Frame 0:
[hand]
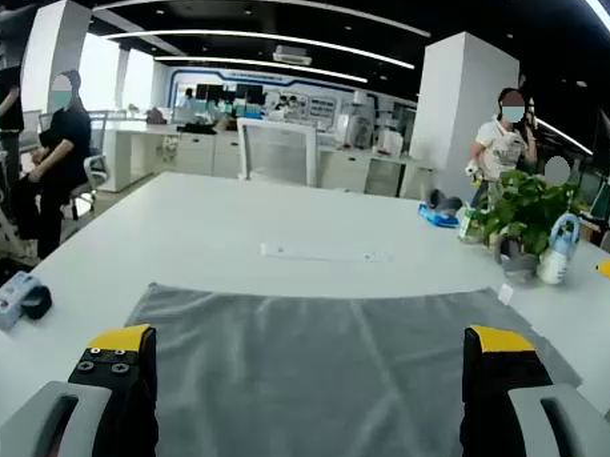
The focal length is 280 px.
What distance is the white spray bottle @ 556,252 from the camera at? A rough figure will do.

~557 millimeters

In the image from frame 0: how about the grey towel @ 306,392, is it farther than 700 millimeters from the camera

nope

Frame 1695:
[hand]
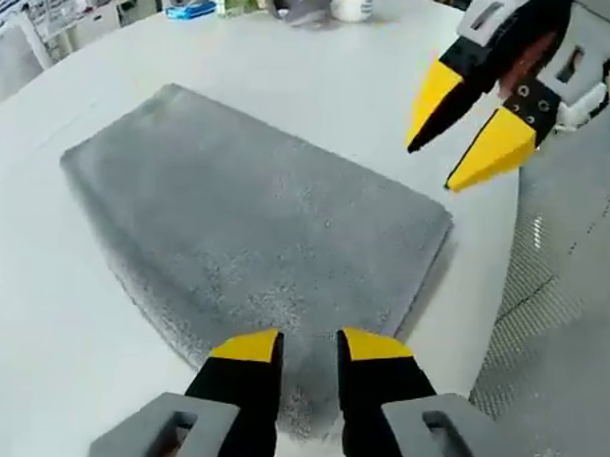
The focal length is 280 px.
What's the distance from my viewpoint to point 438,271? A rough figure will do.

~185 millimeters

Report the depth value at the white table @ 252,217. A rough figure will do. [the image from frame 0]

~785 millimeters

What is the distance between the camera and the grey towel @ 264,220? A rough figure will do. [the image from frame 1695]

~204 millimeters

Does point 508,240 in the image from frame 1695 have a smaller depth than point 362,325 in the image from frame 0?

yep

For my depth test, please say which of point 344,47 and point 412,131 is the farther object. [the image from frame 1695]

point 344,47

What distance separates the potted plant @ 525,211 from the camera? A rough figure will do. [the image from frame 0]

~625 millimeters

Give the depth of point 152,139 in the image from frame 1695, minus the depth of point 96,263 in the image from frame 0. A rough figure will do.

-174 millimeters

